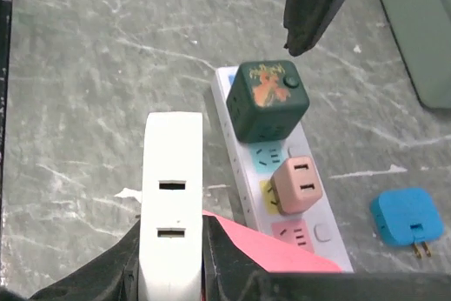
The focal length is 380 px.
required jaw opening for the dark green cube (inches) = 3.0
